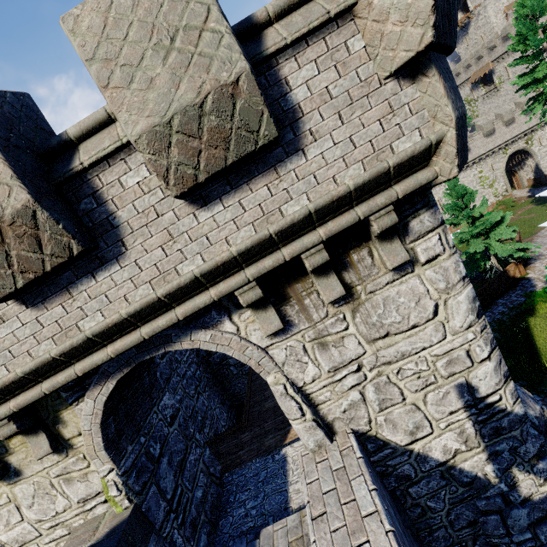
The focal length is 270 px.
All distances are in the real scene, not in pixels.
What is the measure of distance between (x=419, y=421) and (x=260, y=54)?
18.4 ft

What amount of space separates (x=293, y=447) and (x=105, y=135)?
23.6 feet

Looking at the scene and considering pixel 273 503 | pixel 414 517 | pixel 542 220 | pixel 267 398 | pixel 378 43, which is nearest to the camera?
pixel 378 43

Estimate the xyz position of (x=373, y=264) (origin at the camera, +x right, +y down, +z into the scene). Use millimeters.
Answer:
(1443, -130, 3965)

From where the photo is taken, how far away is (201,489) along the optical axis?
588cm

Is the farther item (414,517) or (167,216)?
(414,517)

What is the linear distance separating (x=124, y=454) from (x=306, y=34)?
6.54 metres

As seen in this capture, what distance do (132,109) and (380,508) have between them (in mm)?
5054

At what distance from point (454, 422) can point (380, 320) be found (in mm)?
2230

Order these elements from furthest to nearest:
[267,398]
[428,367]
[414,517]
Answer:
[267,398]
[414,517]
[428,367]

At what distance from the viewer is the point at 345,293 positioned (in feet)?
12.6

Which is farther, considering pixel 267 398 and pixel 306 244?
pixel 267 398

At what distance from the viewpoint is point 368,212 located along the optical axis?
343cm

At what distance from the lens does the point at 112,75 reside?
8.42 ft

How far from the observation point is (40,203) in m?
2.79

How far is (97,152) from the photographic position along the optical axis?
3.06 metres

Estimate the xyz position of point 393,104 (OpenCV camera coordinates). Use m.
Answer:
(1.38, -1.94, 3.15)

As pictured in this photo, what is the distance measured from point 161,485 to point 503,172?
53.2 metres

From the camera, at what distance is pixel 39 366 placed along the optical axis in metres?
3.54

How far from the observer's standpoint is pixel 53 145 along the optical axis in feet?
10.3

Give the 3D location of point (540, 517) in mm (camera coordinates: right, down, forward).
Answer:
(4528, 4137, 4637)

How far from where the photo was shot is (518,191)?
4272cm
